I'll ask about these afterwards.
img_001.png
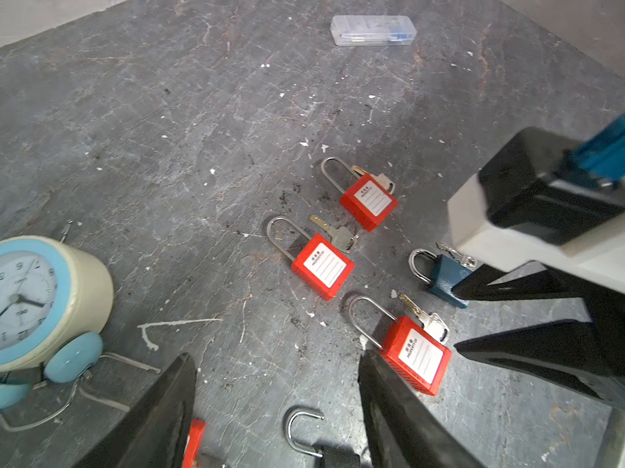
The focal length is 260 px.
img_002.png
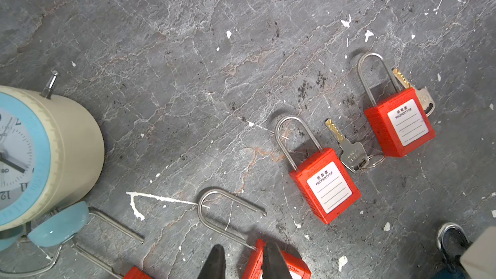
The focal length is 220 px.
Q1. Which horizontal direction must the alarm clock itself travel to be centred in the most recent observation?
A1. right

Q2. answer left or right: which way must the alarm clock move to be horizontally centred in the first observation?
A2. right

